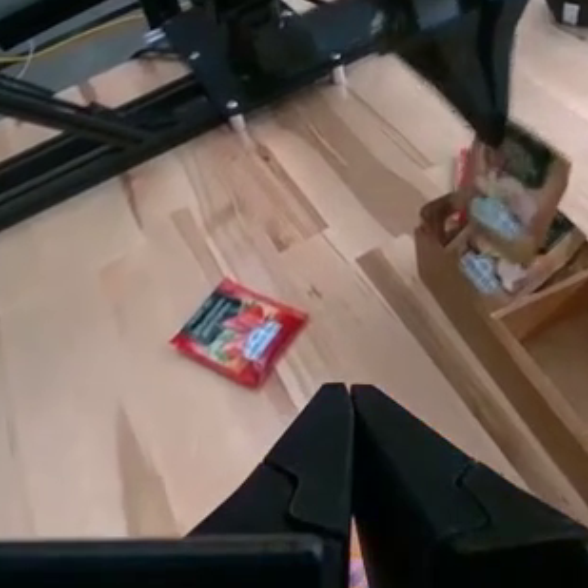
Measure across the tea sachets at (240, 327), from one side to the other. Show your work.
Real size ≈ 6.5 cm
Edge pixels: (217, 371), (258, 293)
Size in the image = √((258 − 217)² + (371 − 293)²) = 88 px
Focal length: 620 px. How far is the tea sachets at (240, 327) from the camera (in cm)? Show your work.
Distance from the camera = focal length × real size / size in the image = 620 × 6.5 / 88 = 45.8 cm
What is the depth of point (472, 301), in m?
0.35
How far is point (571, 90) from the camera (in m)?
0.51
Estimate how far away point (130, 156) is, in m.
0.57
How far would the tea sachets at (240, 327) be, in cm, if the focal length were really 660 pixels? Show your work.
Distance from the camera = focal length × real size / size in the image = 660 × 6.5 / 88 = 48.8 cm
